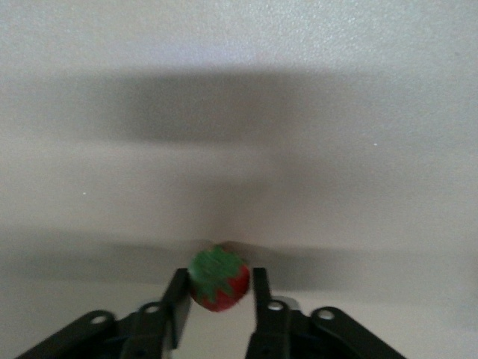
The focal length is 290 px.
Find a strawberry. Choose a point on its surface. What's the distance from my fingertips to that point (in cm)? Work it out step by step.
Where the fingertips would meet: pixel (221, 286), depth: about 16.4 cm
Strawberry: pixel (218, 281), depth: about 13.8 cm
Ahead = object depth - fingertip depth = 13.8 - 16.4 = -2.6 cm
Right of the fingertips: about 0.0 cm
Down from the fingertips: about -1.2 cm
Total distance = sqrt(ahead^2 + right^2 + down^2) = sqrt((-2.6)^2 + 0.0^2 + (-1.2)^2) = 2.9 cm
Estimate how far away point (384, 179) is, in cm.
13.4
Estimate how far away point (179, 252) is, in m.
0.16
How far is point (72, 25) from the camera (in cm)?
12.3
